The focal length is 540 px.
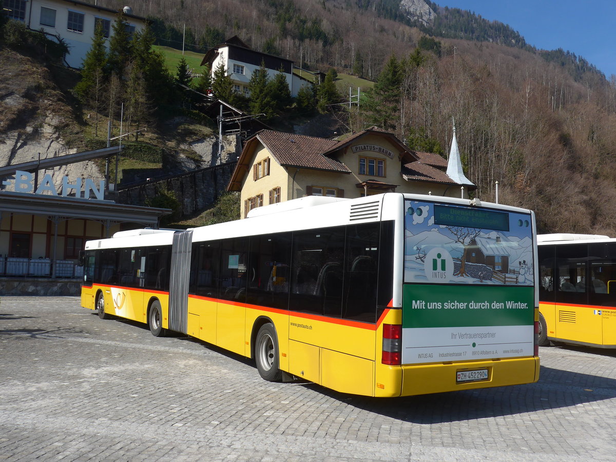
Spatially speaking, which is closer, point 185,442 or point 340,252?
point 185,442

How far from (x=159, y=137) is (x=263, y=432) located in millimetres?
61001

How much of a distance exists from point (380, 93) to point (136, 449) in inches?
2660

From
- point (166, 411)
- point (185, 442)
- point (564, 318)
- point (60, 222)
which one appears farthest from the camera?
point (60, 222)

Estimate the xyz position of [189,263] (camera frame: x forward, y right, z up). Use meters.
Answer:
(12.73, -2.78, -0.77)

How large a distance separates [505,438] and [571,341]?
839 centimetres

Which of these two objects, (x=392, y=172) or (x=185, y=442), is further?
(x=392, y=172)

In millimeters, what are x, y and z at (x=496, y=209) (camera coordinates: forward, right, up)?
(7516, 2613, 303)

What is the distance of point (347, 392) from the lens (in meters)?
6.99

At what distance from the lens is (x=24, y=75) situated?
193 feet

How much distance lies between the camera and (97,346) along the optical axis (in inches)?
481

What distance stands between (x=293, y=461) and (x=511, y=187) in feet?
184

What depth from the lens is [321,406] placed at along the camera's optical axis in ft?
24.7

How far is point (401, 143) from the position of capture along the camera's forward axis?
39156 millimetres

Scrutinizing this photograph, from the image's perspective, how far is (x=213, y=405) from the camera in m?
7.35

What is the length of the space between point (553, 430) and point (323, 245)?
374cm

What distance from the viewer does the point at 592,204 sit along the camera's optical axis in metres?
59.5

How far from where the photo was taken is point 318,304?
7758 millimetres

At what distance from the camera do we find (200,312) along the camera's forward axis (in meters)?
12.0

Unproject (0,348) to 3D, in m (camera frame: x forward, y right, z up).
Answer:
(11.53, -6.56, -2.50)

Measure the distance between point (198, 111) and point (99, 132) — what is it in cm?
1664

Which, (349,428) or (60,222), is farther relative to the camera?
(60,222)

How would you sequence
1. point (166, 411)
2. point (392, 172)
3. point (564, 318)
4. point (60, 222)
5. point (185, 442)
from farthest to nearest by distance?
1. point (392, 172)
2. point (60, 222)
3. point (564, 318)
4. point (166, 411)
5. point (185, 442)
